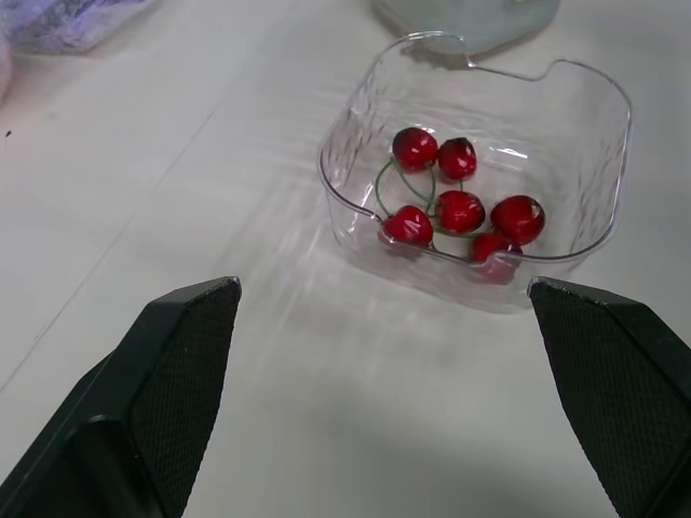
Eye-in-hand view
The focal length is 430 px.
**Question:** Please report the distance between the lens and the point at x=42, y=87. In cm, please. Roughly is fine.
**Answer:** Looks like 38cm.

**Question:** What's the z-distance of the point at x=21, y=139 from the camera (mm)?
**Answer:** The depth is 348mm.

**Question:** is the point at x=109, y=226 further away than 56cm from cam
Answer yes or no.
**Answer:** No

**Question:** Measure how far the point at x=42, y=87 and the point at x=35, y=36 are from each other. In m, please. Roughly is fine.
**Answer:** It's about 0.05m.

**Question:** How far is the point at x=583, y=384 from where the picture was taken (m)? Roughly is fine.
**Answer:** 0.08m from the camera.

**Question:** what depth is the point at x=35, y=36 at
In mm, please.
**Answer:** 389mm or so.

